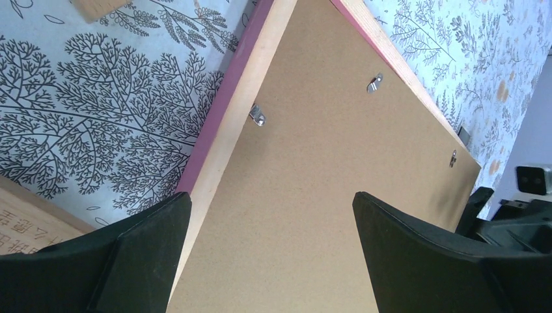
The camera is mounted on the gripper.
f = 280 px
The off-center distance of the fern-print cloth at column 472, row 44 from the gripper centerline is 281 mm to the right.
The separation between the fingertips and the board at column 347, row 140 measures 124 mm.
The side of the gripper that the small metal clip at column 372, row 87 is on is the right.
